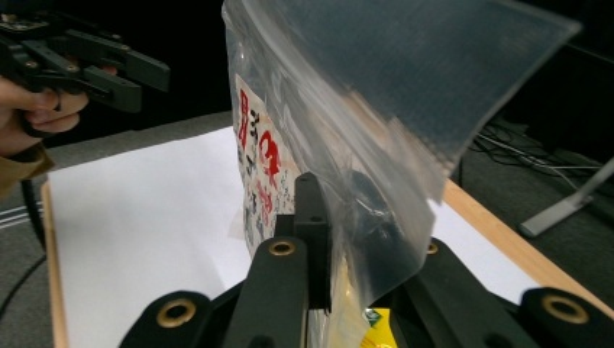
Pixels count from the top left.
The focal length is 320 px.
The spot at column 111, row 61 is 20.9 centimetres above the table.
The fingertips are 27.5 centimetres off the table.
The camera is 35.8 centimetres above the table.
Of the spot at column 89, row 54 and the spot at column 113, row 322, the spot at column 113, row 322 is lower.
